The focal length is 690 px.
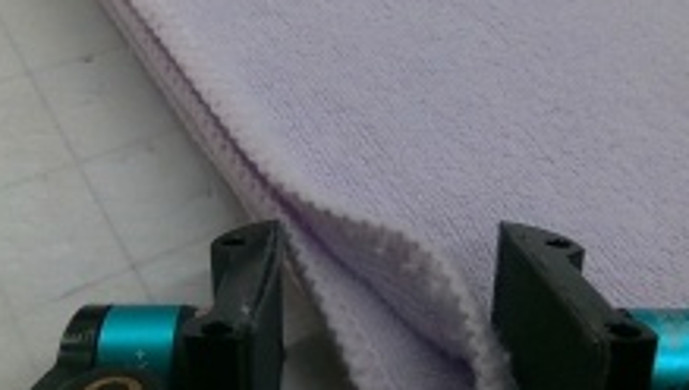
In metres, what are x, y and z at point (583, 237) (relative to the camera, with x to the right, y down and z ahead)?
(0.041, 0.008, 0.119)

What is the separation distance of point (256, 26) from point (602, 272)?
0.254 feet

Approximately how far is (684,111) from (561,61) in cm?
3.0

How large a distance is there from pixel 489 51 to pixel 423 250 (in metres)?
0.07

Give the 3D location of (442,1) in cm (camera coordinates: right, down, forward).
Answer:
(2.1, -4.3, 15.6)

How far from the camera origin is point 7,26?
13.7 centimetres

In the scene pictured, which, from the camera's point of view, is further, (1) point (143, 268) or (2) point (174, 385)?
(1) point (143, 268)

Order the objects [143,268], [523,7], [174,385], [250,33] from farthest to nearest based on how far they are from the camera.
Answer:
[523,7] → [250,33] → [143,268] → [174,385]

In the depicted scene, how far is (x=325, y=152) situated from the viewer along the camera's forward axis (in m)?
0.12

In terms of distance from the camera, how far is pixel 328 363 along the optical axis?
3.70 inches

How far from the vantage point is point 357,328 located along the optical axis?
0.304ft

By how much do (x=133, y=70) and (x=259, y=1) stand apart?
0.03 m

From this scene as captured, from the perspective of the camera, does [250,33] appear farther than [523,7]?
No

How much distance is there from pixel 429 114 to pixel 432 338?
0.163 feet

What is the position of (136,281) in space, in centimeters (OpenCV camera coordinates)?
(-3.4, 1.4, 11.1)

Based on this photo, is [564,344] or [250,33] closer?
[564,344]

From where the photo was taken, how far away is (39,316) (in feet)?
0.34

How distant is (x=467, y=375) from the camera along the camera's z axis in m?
0.09

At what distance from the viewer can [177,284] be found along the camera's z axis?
11.2cm

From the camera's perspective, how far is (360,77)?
0.13 meters

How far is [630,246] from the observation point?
4.74 inches

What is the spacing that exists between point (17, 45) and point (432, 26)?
85 millimetres

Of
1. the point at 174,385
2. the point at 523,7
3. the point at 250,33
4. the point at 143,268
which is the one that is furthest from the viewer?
the point at 523,7
